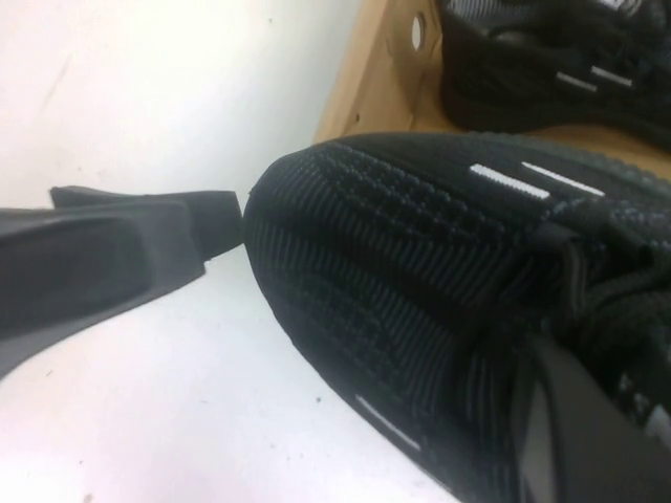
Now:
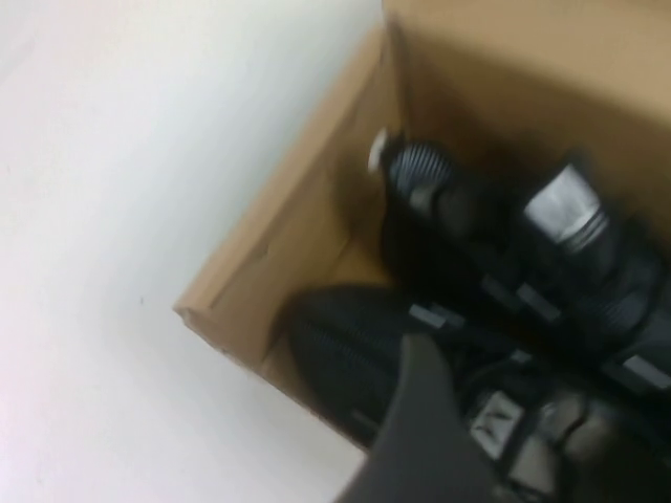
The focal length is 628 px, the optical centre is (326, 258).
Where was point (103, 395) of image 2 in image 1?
[232, 320]
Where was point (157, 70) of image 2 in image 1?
[175, 43]
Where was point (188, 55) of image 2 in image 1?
[198, 21]
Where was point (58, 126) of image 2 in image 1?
[100, 121]
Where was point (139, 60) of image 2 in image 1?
[155, 41]
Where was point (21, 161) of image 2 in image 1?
[78, 162]
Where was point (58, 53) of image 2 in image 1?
[76, 63]
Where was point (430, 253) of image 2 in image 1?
[497, 74]
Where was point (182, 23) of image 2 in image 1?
out of view
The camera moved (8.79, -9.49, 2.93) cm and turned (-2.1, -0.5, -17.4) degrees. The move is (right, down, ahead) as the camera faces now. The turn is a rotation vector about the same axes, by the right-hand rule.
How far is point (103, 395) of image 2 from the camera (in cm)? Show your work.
Same point in image 1: (232, 320)
Lens distortion: small
Corrected for the turn = (232, 320) rotated by (2.1, 0.5, 17.4) degrees = (227, 267)
Shift in y = 267 - 395 = -128 px
Pixels from centre = 267 - 258 = 9 px
Depth = (focal length * move down - pixels from centre * move ahead) / shift = (628 * (-9.49) - 9 * 2.93) / (-128) = (-5959.72 - 26.37) / (-128) = -5986.09 / (-128) = 46.8 cm
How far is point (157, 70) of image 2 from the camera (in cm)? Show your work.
Same point in image 1: (175, 43)
Lens distortion: small
Corrected for the turn = (175, 43) rotated by (2.1, 0.5, 17.4) degrees = (254, -18)
Shift in x = 254 - 157 = 97 px
Pixels from centre = 254 - 326 = -72 px
Depth = (focal length * move right - pixels from centre * move ahead) / shift = (628 * 8.79 - (-72) * 2.93) / 97 = (5520.12 - (-210.96)) / 97 = 5731.08 / 97 = 59.1 cm
